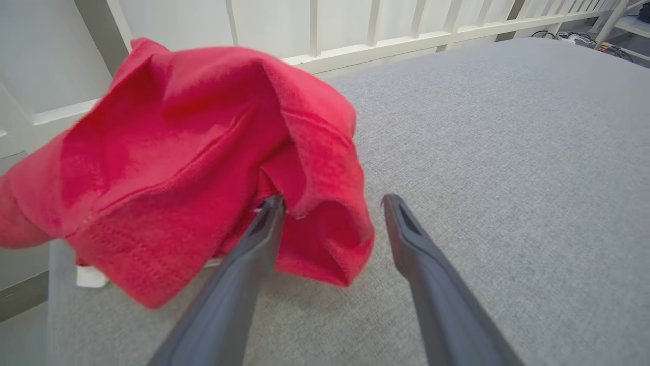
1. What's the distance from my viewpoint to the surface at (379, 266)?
Around 0.124m
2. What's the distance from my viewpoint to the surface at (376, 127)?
Around 0.200m
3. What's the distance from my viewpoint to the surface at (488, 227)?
Around 0.142m
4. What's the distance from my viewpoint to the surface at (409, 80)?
Around 0.264m
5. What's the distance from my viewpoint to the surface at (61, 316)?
Around 0.108m
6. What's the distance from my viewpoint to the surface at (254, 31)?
Around 0.579m
